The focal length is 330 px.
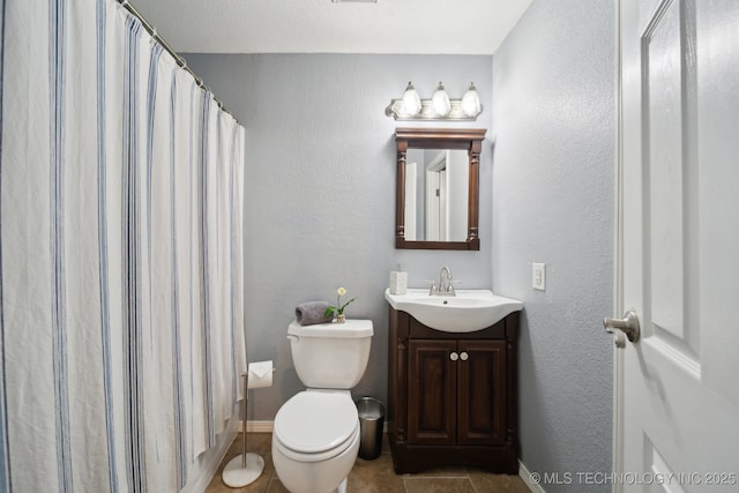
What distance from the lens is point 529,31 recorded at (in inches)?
63.4

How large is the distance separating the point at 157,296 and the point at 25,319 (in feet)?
1.49

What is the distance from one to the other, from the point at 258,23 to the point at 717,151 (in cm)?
208

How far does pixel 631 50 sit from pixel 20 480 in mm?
1513

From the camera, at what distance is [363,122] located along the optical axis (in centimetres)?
207

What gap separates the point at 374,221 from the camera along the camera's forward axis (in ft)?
6.81

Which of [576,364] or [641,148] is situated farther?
[576,364]

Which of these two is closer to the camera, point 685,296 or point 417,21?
point 685,296

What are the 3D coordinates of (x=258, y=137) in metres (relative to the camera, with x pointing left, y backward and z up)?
(0.70, -2.07, 0.69)

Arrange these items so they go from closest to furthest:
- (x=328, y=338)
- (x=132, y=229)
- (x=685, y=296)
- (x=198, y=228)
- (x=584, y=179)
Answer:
(x=685, y=296), (x=132, y=229), (x=584, y=179), (x=198, y=228), (x=328, y=338)

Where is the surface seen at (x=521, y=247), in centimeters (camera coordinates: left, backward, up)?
(-78, -168, -1)

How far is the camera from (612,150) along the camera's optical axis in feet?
3.46

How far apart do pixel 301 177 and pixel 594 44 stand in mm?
1549

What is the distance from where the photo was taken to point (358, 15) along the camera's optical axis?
68.7 inches

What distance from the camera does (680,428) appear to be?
487 millimetres

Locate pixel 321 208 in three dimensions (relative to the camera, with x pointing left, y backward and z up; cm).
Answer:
(30, -207, 24)

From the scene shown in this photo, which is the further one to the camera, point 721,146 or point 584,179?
point 584,179

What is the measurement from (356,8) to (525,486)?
2.51 m

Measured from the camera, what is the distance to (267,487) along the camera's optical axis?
1.56 m

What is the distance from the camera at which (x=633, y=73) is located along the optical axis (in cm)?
65

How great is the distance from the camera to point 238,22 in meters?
1.81

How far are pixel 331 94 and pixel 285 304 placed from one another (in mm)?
1360

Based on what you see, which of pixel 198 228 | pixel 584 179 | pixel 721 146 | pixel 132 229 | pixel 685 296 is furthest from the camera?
pixel 198 228
